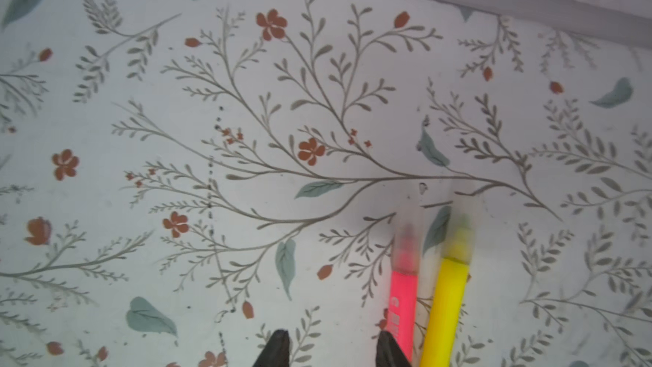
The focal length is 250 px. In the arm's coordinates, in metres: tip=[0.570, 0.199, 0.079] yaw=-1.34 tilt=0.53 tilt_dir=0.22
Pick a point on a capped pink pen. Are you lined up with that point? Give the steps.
Capped pink pen: at (402, 299)
Going straight down, the gripper lands at: (329, 299)
Offset right in the image ≈ 0.042 m
Offset up in the image ≈ 0.003 m
Image right, in the arm's axes = (cos(yaw), sin(yaw)) = (cos(-1.34), sin(-1.34)) = (0.229, -0.973)
Image up, in the arm's axes = (-sin(yaw), cos(yaw)) = (0.973, 0.229)
Move = offset right × image right + offset up × image up = 0.042 × (0.229, -0.973) + 0.003 × (0.973, 0.229) = (0.013, -0.040) m
Target = tip + move = (0.570, 0.199) + (0.013, -0.040) = (0.583, 0.159) m
Length of the move = √(0.013² + (-0.040)²) = 0.042 m
Lined up (within 0.02 m)? 0.042 ≥ 0.02, so no
